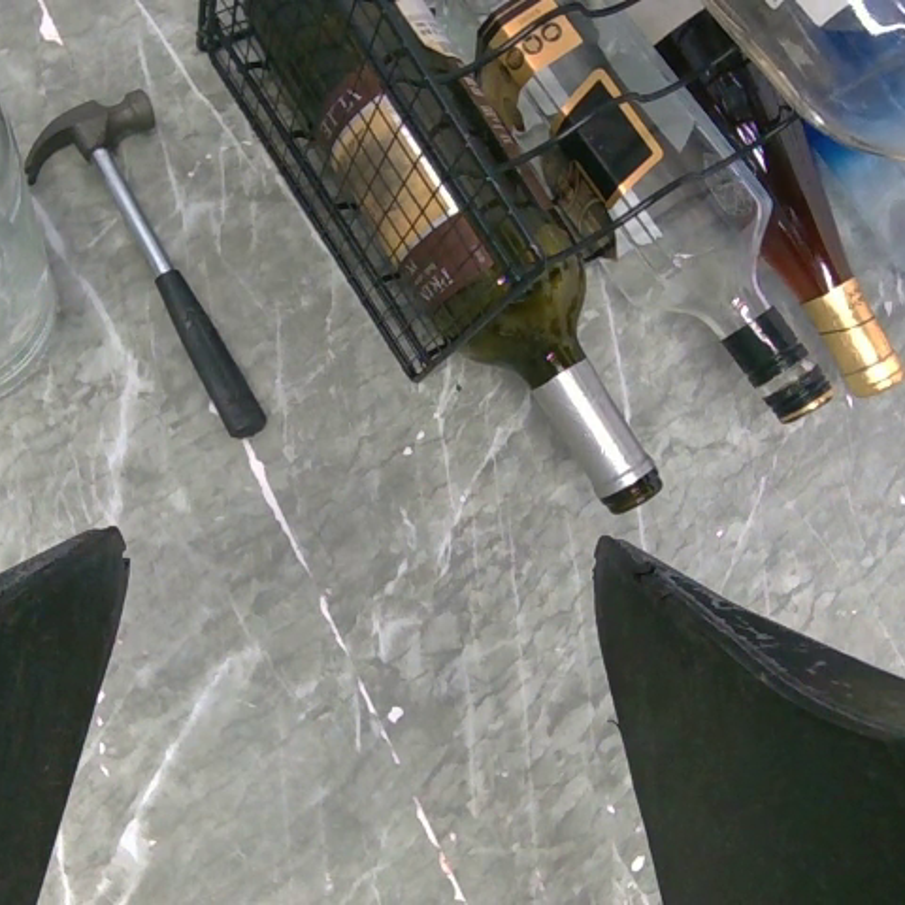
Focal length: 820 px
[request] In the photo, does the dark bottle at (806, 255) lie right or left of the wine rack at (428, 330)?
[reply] right
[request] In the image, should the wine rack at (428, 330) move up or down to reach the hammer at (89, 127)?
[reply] up
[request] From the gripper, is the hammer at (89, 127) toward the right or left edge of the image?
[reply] left
